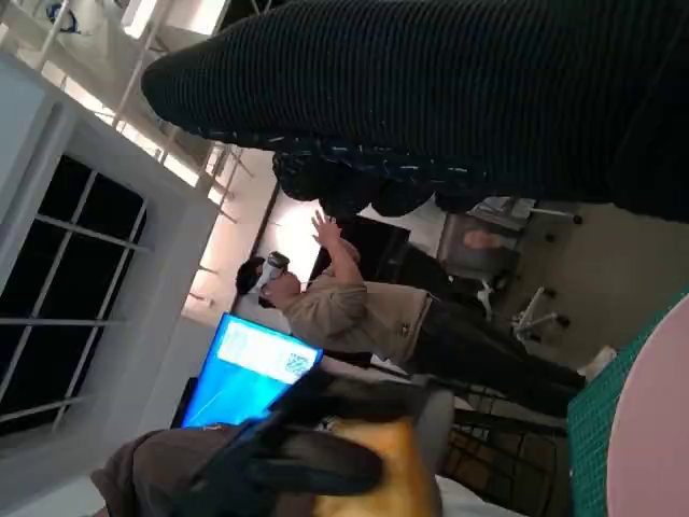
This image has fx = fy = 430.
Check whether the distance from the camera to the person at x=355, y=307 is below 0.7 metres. No.
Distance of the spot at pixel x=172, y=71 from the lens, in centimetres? 8.7 centimetres.
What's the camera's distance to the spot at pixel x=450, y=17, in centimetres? 7.3 centimetres.
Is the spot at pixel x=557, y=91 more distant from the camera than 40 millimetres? Yes.
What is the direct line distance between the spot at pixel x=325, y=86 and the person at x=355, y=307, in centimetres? 122.0 centimetres.
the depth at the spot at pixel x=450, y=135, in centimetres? 7.6 centimetres.
